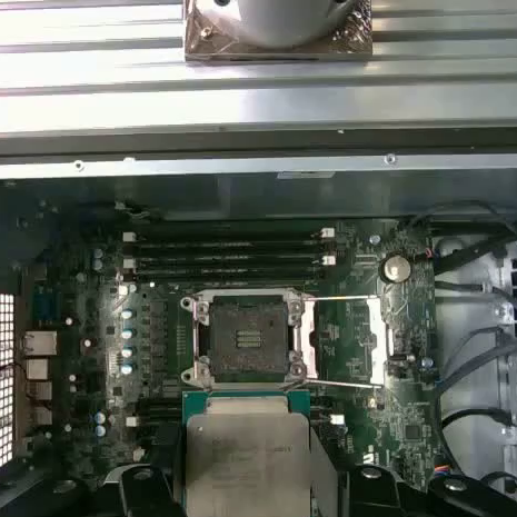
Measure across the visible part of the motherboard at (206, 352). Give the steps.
True size ≈ 28.3 cm
Edges: (56, 352), (434, 353)
Apparent size = √((434 − 56)² + (353 − 352)²) = 378 px
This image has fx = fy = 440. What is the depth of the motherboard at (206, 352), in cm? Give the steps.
Distance = focal length × true size / apparent size = 440 × 28.3 / 378 = 32.9 cm
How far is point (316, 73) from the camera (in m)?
0.373
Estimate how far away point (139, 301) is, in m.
0.339
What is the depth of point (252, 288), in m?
0.339
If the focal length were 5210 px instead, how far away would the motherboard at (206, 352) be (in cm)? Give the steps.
Distance = focal length × true size / apparent size = 5210 × 28.3 / 378 = 390.1 cm
